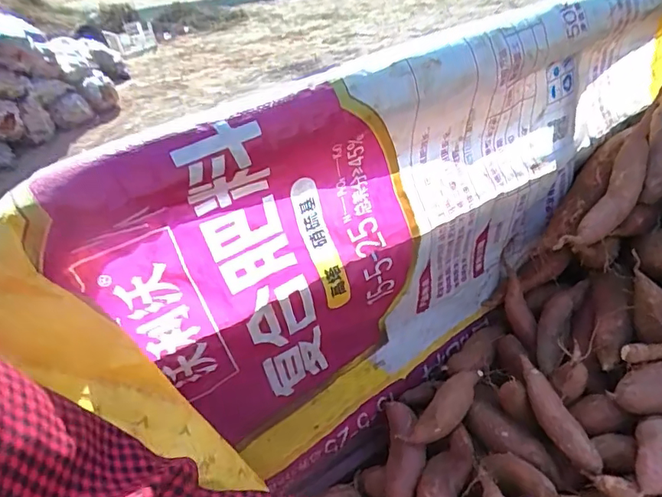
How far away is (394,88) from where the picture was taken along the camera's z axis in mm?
413

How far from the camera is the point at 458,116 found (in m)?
0.476

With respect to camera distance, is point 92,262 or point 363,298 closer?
point 92,262

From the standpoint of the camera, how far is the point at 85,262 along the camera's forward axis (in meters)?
0.361

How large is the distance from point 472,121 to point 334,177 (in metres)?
0.163

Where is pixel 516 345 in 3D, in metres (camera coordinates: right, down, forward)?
(0.238, 0.124, 0.618)

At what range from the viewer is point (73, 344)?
0.347 m

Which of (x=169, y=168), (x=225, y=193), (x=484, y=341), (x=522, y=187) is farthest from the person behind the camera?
(x=484, y=341)

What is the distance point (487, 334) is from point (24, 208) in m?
0.526

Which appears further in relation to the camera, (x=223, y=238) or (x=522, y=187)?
(x=522, y=187)

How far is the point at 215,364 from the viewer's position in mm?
435

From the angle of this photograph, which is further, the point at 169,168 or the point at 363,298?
the point at 363,298

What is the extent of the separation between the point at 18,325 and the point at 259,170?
0.185 meters

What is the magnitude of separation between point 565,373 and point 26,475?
1.679ft

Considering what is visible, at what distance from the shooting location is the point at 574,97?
0.563m

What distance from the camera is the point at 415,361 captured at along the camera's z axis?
0.615 meters

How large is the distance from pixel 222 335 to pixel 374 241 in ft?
0.534

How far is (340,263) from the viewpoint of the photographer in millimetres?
463

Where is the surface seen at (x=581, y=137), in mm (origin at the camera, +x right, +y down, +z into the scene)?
(314, -139, 603)

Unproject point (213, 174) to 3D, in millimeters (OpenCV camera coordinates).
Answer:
(-82, -53, 368)

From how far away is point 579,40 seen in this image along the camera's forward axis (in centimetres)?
52.0

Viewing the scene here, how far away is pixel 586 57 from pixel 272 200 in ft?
1.357

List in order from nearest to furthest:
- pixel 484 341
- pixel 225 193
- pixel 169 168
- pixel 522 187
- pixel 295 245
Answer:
pixel 169 168
pixel 225 193
pixel 295 245
pixel 522 187
pixel 484 341
